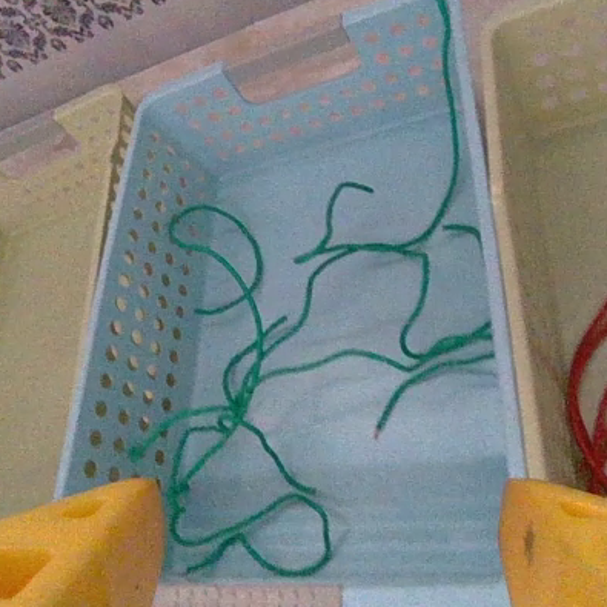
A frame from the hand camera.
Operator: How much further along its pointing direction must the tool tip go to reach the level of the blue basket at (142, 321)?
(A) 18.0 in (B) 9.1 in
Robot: (B) 9.1 in
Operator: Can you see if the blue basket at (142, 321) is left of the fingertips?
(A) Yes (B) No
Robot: (A) Yes
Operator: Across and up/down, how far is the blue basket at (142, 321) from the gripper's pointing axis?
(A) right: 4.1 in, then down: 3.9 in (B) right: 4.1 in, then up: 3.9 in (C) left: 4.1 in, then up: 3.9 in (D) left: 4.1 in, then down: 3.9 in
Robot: (D) left: 4.1 in, then down: 3.9 in
